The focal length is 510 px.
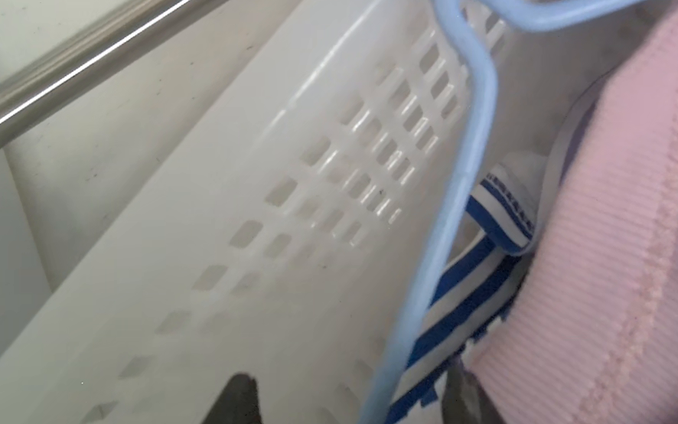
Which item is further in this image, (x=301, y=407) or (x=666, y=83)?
(x=301, y=407)

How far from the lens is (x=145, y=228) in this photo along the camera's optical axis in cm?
9.2

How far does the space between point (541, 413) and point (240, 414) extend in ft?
0.186

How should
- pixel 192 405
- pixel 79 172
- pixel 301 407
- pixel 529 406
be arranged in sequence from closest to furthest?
pixel 529 406 < pixel 192 405 < pixel 301 407 < pixel 79 172

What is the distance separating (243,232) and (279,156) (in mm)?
19

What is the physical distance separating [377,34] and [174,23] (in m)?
0.109

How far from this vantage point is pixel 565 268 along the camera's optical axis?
0.353ft

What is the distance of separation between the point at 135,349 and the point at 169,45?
0.139 m

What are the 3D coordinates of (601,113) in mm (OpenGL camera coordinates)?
(54, 19, -103)

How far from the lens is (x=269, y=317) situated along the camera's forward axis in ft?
0.444

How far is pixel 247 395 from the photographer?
0.095 meters

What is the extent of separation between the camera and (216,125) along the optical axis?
91mm

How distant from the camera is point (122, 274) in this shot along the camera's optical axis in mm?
93

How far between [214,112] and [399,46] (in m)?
0.038

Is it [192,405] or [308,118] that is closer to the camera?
[308,118]

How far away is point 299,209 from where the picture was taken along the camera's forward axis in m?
0.113

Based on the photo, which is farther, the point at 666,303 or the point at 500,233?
the point at 500,233

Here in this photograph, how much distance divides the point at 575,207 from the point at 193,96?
0.151 meters

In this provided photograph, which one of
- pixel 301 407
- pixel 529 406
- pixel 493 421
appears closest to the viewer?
pixel 493 421

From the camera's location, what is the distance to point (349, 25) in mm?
88

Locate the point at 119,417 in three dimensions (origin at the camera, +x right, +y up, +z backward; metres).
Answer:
(-0.044, -0.038, -0.115)

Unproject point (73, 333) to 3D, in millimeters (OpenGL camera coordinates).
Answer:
(-45, -18, -94)

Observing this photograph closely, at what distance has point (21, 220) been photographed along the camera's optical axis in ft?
0.678
